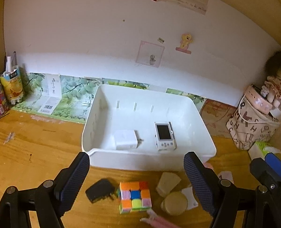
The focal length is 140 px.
Estimate the camera's range to the black charger at x=100, y=190. Answer in millimetres.
250 millimeters
Estimate the camera's range to the pink clip at x=165, y=225. Answer in millimetres.
216 millimeters
How distant is the colour cube at x=135, y=196 from the pink clip at x=165, y=225? Answer in millimetres.
95 millimeters
I need to know: is the surface at x=55, y=54 nearer the camera than the desk at x=17, y=153 is? Return a boolean.
false
Based on this photo, what's the distance between the white adapter at x=126, y=139 and the round wooden disc at x=175, y=203? Answer in millimetres.
189 millimeters
Are the camera and the white adapter at x=126, y=139 separated by more than 200 millimeters? Return a boolean.
true
What's nearer the camera in this picture, the surface at x=77, y=148 or the white bin at x=149, y=157?
the white bin at x=149, y=157
how far away is the colour cube at x=135, y=196 from the camera in this shot
Answer in millimetres.
220 millimeters
